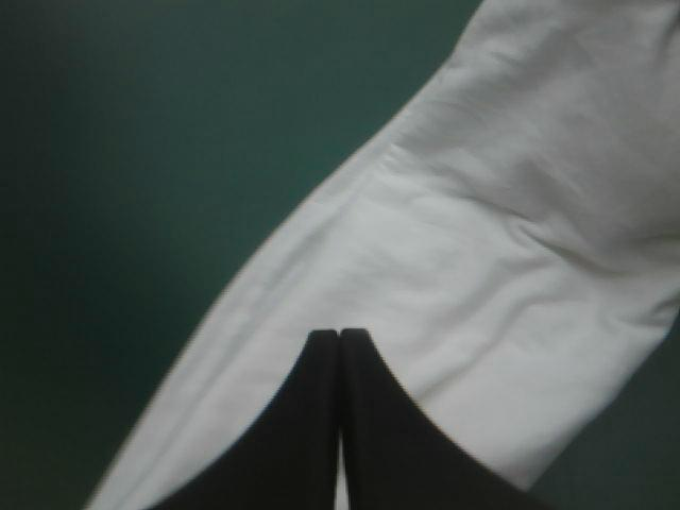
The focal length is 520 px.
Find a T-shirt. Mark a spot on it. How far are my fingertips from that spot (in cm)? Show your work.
Where the fingertips would meet: at (342, 366), depth: about 12.0 cm
T-shirt: at (478, 244), depth: about 26.2 cm
Forward = object depth - fingertip depth = 26.2 - 12.0 = 14.2 cm
Right of the fingertips: about 6.9 cm
Down from the fingertips: about -2.4 cm
Straight-line distance = sqrt(forward^2 + right^2 + down^2) = sqrt(14.2^2 + 6.9^2 + (-2.4)^2) = 16.0 cm
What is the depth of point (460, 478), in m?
0.064
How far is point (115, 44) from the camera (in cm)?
33.3
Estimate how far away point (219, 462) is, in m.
0.069
